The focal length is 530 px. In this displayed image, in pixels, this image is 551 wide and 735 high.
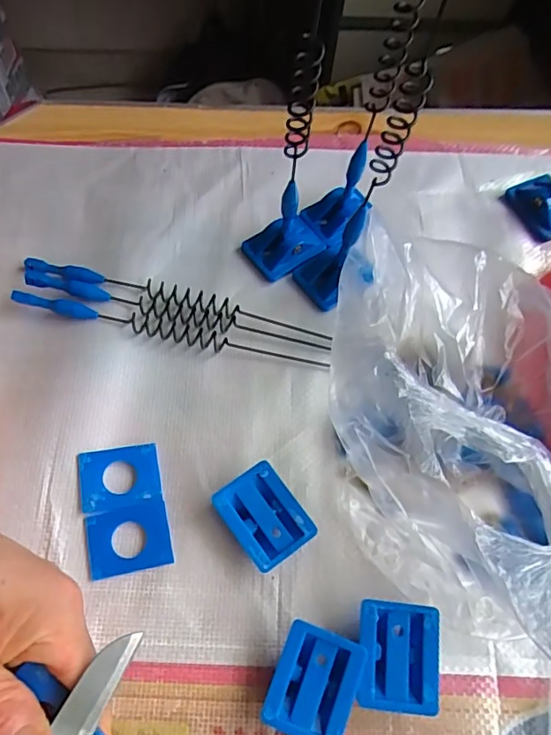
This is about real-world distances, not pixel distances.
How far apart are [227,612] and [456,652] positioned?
10.8cm

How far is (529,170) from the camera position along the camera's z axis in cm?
39.6

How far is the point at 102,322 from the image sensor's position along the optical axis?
1.007 feet

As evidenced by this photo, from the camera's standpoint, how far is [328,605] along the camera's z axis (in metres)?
0.25

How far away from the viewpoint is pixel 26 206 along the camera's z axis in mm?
346

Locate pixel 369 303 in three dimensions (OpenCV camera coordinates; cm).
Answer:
(5.0, -3.5, 31.3)

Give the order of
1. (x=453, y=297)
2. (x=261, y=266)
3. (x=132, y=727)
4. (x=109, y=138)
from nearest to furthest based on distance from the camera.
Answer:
(x=132, y=727) → (x=453, y=297) → (x=261, y=266) → (x=109, y=138)

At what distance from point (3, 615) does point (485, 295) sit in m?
0.26

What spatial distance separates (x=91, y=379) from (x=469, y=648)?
23.5cm

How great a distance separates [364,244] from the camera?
32.2 centimetres

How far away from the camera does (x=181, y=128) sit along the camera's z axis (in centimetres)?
38.9

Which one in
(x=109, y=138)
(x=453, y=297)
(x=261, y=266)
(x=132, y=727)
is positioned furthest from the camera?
(x=109, y=138)

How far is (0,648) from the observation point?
18.0 centimetres

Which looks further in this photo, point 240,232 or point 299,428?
point 240,232

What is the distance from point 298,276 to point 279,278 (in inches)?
0.46

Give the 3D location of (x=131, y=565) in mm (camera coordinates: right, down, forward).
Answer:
(-73, 99, 251)

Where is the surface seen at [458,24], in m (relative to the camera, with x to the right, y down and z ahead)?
(0.335, -0.648, 1.088)

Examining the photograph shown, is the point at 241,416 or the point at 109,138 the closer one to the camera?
the point at 241,416

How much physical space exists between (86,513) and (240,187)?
23.7cm

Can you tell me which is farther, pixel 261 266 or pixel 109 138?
pixel 109 138

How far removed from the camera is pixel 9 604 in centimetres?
18.1

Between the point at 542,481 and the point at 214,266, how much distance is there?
216 millimetres

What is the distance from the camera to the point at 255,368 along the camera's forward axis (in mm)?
308
